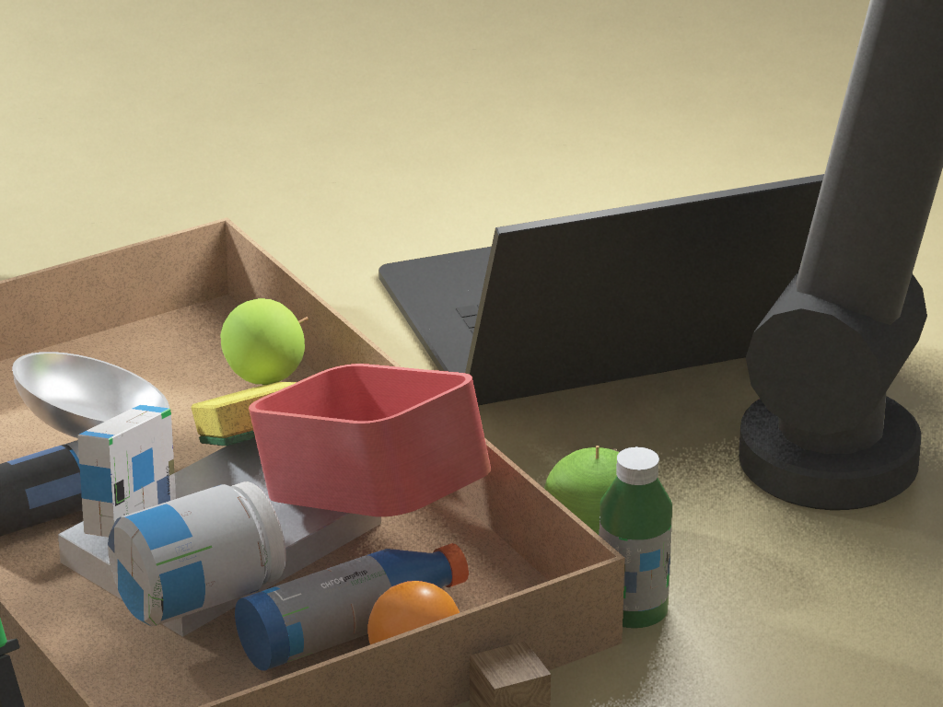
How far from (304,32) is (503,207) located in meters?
0.42

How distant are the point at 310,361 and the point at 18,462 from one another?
31.2cm

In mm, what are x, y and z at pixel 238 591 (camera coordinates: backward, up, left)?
(-2219, -169, 165)

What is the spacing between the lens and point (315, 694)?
83.21 inches

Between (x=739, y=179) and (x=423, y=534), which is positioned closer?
(x=423, y=534)

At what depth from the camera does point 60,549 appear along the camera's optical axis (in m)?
2.33

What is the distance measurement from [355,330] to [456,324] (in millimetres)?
157

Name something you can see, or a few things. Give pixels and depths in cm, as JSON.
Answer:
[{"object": "jar", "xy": [196, 551], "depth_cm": 218.7}, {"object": "bowl", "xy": [79, 390], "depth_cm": 244.7}]

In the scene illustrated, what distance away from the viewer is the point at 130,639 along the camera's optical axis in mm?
2253

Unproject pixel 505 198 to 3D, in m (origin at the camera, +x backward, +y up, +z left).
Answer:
(-2.847, 0.142, -0.031)

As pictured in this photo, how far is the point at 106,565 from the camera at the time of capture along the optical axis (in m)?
2.29

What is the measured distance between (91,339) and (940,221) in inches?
30.43

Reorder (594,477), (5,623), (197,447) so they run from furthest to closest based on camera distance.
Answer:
(197,447) → (594,477) → (5,623)

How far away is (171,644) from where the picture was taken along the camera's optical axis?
2248 mm

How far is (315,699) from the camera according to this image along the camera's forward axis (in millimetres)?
2115

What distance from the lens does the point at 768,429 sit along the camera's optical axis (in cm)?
244.1

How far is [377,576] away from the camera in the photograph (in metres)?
2.23
